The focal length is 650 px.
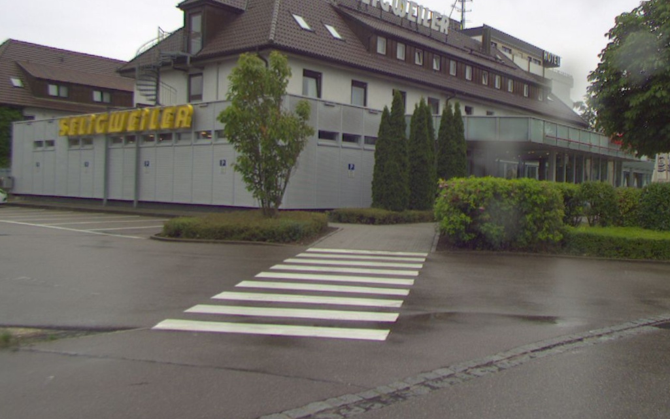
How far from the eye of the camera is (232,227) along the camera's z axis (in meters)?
14.1

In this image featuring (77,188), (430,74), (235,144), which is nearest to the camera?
(235,144)

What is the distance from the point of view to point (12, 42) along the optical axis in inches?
2146

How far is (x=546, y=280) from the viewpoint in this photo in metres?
9.68

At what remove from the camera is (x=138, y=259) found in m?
11.0

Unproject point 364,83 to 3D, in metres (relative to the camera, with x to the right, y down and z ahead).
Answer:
(1.45, -5.85, 30.97)

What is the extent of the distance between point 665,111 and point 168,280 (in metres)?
15.1

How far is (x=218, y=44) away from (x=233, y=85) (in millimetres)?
13776

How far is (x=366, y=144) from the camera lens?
2361cm

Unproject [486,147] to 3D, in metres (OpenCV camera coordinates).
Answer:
(7.18, -2.82, 30.14)

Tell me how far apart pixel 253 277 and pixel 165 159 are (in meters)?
16.6

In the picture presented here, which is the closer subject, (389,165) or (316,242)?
(316,242)

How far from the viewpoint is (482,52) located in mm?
45541

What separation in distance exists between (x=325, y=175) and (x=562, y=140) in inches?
425

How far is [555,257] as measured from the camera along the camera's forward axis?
40.6 feet

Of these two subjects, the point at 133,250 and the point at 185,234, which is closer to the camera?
the point at 133,250

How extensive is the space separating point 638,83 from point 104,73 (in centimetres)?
5054

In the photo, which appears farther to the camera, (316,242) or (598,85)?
(598,85)

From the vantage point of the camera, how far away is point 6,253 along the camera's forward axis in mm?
11395

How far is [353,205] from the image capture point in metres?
20.1

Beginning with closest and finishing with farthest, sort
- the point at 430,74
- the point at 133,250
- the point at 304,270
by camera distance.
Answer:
the point at 304,270
the point at 133,250
the point at 430,74

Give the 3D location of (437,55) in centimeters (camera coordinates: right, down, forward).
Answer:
(586, -841, 3641)

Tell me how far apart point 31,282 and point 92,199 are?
21510 mm
